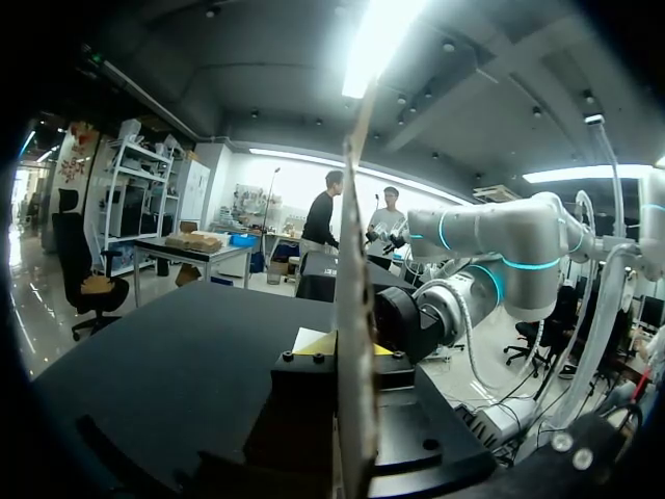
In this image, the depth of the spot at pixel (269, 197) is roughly 441 cm.
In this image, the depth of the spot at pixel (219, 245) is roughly 141 cm.
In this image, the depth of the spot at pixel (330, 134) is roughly 417 cm.
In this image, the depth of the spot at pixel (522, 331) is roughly 164 cm.
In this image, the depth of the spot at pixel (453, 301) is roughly 28 cm.
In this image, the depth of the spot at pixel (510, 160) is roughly 332 cm.
